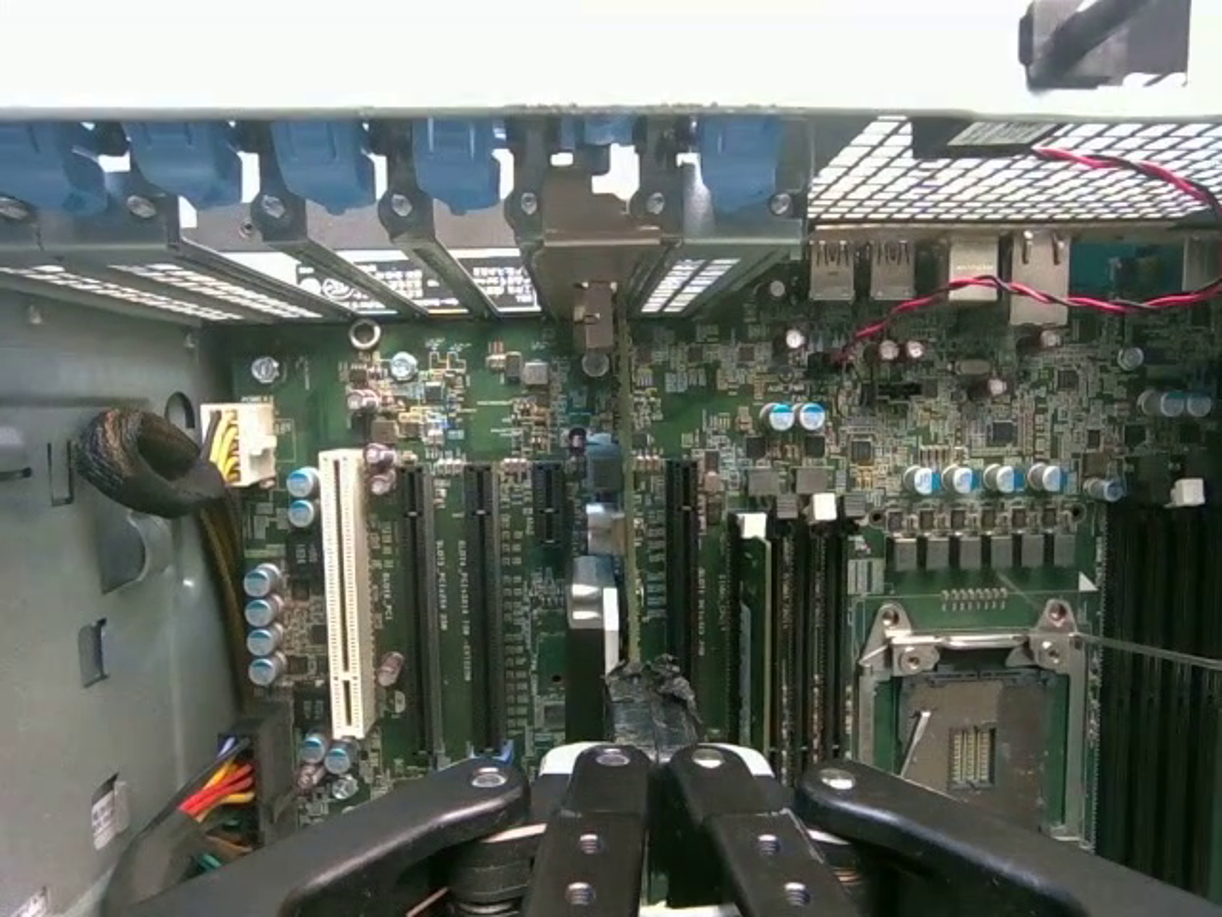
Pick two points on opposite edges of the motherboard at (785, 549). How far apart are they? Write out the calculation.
Real size: about 27.8 cm
Opposite edges: (245, 534), (1106, 559)
Size in pixels = sqrt((1106 - 245)^2 + (559 - 534)^2) = 861 px
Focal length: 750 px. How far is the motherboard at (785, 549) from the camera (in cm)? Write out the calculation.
Depth = focal length * real size / size in pixels = 750 * 27.8 / 861 = 24.2 cm
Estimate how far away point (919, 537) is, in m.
0.241
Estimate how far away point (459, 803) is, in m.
0.090
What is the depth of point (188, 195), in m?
0.114
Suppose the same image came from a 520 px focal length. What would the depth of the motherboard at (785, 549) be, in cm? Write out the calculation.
Depth = focal length * real size / size in pixels = 520 * 27.8 / 861 = 16.8 cm
